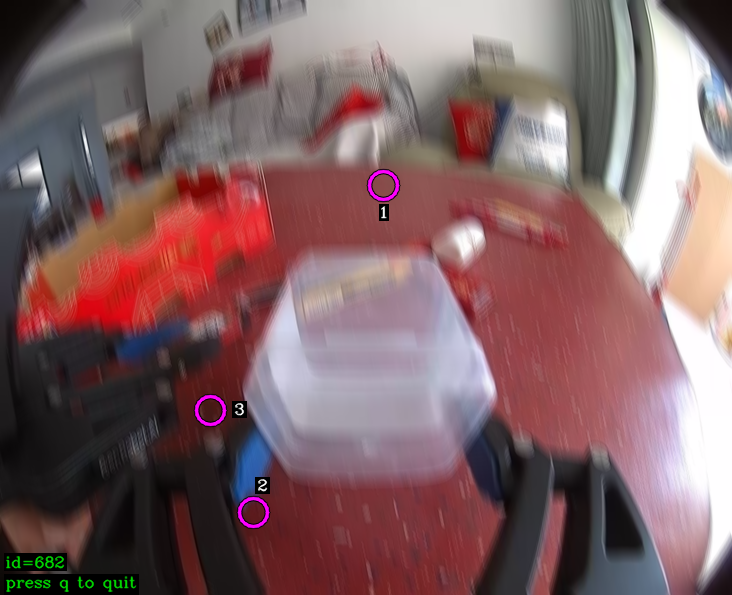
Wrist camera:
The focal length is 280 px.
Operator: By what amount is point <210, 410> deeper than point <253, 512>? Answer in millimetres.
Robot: The difference in camera distance, point <210, 410> minus point <253, 512>, is 44 mm.
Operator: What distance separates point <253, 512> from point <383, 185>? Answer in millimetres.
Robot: The vector from point <253, 512> to point <383, 185> has a length of 471 mm.
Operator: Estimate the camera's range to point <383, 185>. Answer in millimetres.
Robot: Point <383, 185> appears at a camera distance of 446 mm.
